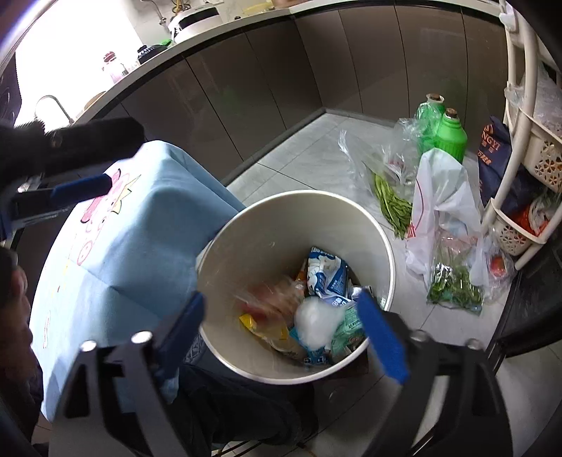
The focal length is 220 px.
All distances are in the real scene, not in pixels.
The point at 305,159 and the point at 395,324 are 1.07m apart.
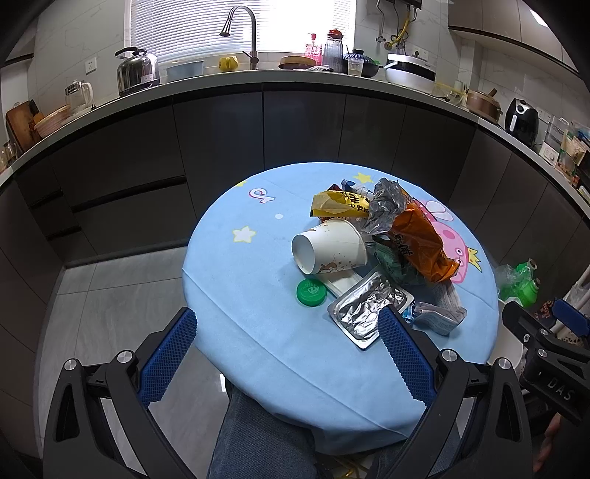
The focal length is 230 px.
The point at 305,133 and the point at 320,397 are 0.90m apart.
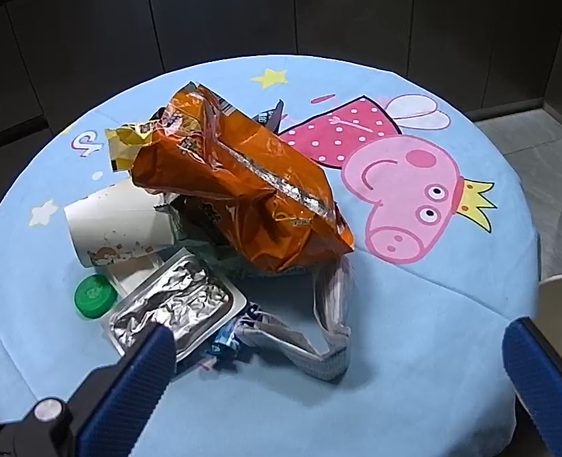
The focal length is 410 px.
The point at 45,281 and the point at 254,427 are 0.23m apart.
